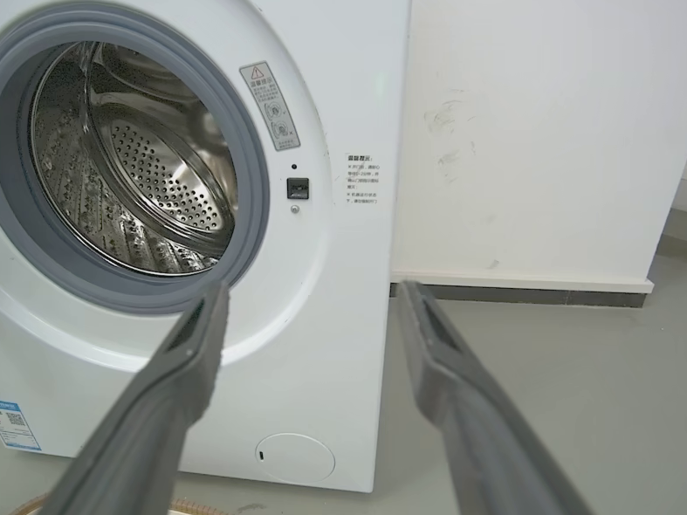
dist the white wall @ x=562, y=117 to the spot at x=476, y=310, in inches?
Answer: 18.7 in
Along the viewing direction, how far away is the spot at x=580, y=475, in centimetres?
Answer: 67.8 cm
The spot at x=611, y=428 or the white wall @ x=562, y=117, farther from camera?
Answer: The white wall @ x=562, y=117
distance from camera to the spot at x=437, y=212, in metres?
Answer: 1.046 m
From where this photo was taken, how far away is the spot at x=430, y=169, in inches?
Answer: 39.5 in
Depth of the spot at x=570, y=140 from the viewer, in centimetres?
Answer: 95.6 cm
